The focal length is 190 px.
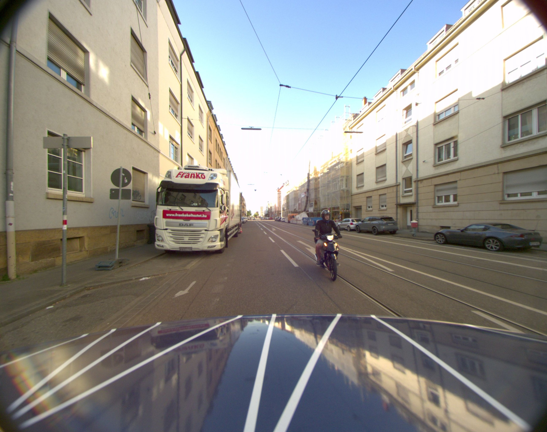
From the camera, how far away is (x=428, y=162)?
1568 centimetres

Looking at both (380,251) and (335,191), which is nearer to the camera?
(380,251)

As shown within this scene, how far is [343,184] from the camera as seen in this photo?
2755 cm

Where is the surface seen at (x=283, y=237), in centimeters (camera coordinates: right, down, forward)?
(69, 153, 1540)

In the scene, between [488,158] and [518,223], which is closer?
[518,223]

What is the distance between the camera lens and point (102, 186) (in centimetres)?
731

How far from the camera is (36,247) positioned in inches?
199

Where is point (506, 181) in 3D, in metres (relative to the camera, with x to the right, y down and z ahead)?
(13.28, -2.10, 11.01)

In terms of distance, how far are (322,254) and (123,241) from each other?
8607 mm

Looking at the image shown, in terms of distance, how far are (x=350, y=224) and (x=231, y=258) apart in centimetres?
1654

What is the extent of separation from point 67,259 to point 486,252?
54.4 feet

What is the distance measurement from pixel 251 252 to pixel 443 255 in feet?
27.1

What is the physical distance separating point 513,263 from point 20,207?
1490cm

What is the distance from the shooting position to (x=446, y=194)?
47.4 ft

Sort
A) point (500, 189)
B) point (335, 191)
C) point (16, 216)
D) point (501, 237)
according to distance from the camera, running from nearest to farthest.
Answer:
point (16, 216)
point (501, 237)
point (500, 189)
point (335, 191)

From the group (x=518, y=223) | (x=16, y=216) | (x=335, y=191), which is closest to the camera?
(x=16, y=216)

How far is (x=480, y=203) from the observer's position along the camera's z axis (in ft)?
39.8

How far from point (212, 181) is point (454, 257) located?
9.97 metres

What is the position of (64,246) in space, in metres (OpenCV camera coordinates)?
(-6.54, 0.88, 5.97)

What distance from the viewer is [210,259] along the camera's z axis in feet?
25.1

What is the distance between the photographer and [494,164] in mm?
11330

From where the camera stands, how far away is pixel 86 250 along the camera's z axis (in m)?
6.56

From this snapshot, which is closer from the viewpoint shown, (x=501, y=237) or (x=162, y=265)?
(x=162, y=265)
